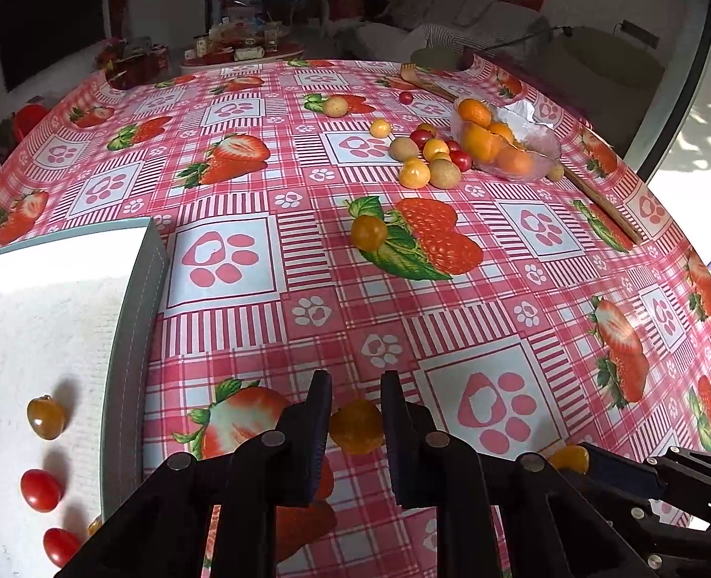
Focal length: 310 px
How far off is the white tray located at (137, 308) from whoever took this picture?
Answer: 4.7 inches
Tell which is farther away: the surface at (521, 440) or the wooden stick located at (600, 203).
Answer: The wooden stick located at (600, 203)
Measure the straight-line distance from the white tray located at (137, 308) to the wooden stick located at (600, 203).
Answer: 17.6 inches
Tell me the distance from the viewpoint to the surface at (374, 51).
Answer: 64.1 inches
Could you estimate how far the surface at (415, 218) is from the camera?
Answer: 8.4 inches
Camera-wise, the surface at (419, 271) or the surface at (369, 352), which is closer?
Answer: The surface at (369, 352)
At what distance from the camera does the surface at (582, 353) appear?
Answer: 6.3 inches
Where along the depth axis is the surface at (458, 236), counting from the camera?
Answer: 8.2 inches
